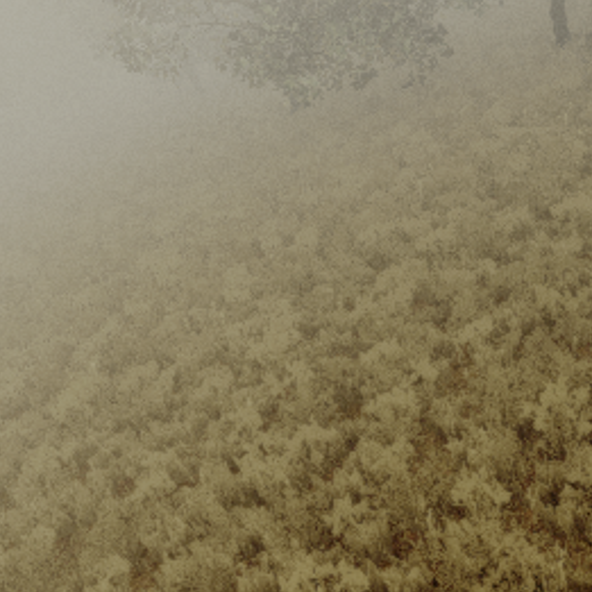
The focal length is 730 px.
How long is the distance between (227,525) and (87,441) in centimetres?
321

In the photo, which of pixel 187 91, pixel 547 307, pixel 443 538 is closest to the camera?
pixel 443 538

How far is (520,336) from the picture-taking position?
9.15 m

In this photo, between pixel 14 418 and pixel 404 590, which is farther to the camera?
pixel 14 418

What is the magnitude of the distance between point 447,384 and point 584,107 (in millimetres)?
10268

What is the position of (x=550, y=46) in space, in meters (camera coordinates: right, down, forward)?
(7.04, -7.13, 21.49)

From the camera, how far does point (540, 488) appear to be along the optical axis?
21.7 ft

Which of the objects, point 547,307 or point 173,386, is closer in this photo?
point 547,307

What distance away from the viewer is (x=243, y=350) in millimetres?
10547

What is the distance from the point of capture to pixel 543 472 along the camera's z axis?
6.76m

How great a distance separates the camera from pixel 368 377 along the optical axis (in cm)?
860

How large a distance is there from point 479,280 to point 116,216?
11632mm

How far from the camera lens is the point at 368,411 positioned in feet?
25.8

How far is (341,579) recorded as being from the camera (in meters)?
6.18

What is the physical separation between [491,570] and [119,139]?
1259 inches

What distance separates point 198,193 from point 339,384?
1184 cm

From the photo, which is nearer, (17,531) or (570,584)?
(570,584)

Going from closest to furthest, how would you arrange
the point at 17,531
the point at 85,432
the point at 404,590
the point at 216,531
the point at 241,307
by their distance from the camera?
the point at 404,590 → the point at 216,531 → the point at 17,531 → the point at 85,432 → the point at 241,307

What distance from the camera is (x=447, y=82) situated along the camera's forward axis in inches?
822

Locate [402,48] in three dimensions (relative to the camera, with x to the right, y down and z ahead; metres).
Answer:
(2.88, -7.01, 20.79)

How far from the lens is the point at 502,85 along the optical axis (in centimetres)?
1970

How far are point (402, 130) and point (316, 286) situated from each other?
8.08 metres

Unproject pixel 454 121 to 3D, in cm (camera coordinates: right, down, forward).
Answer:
(373, -428, 1815)
